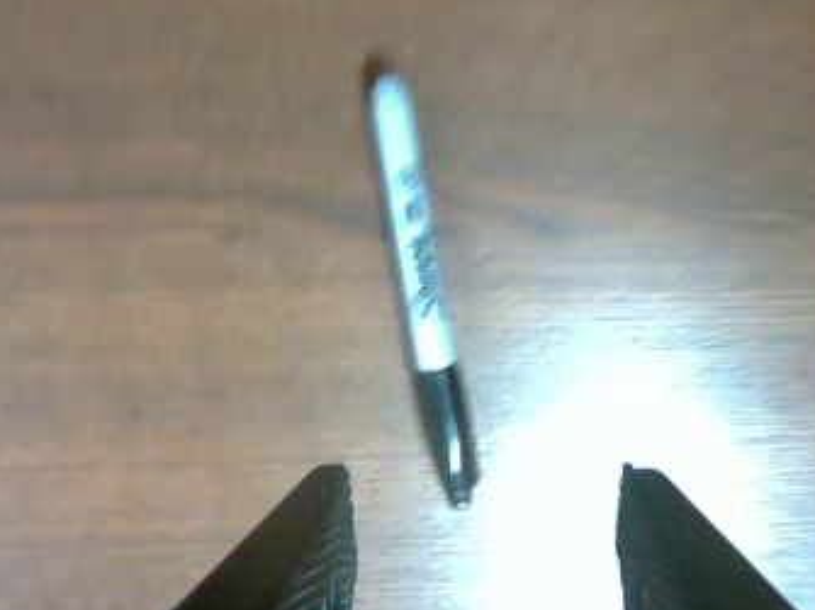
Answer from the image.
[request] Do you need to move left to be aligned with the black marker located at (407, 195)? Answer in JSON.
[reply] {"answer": true}
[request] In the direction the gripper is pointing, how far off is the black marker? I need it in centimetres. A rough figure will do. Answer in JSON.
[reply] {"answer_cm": 14}
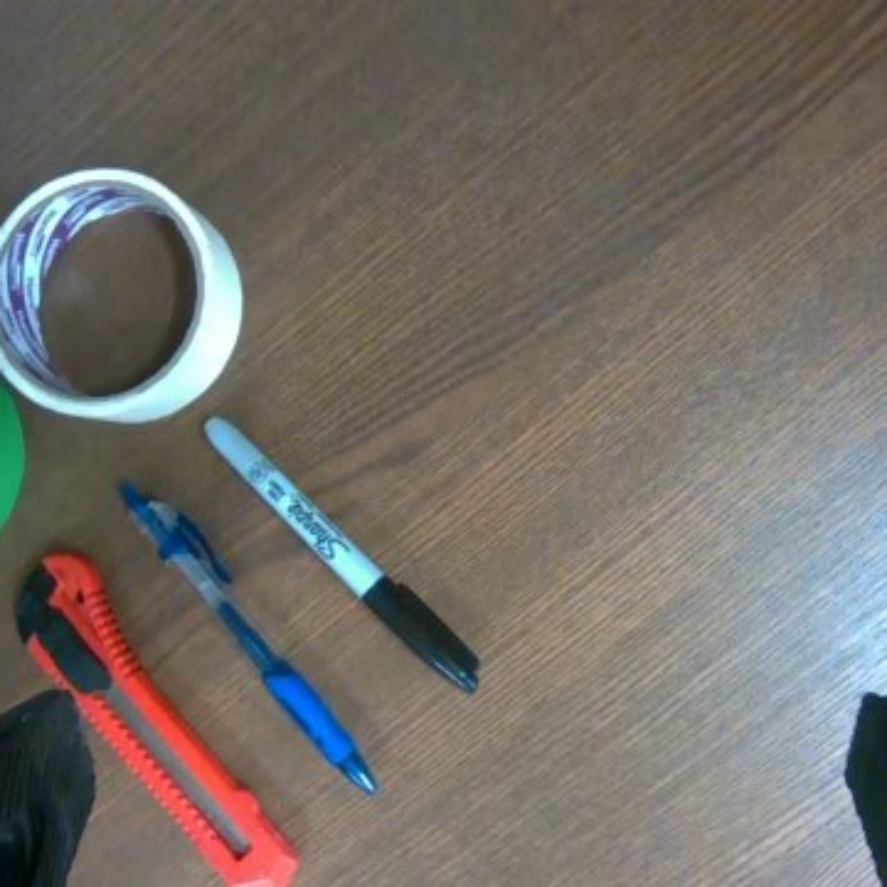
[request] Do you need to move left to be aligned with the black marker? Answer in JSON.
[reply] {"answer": true}
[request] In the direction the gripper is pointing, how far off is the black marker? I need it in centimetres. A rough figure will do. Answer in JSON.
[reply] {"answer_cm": 16}
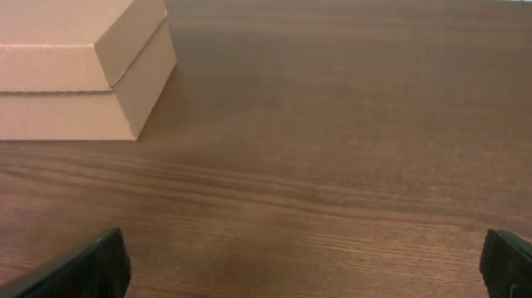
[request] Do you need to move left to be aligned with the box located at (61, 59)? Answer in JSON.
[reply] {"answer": true}
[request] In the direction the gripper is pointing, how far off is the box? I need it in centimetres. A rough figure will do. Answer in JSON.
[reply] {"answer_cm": 19}
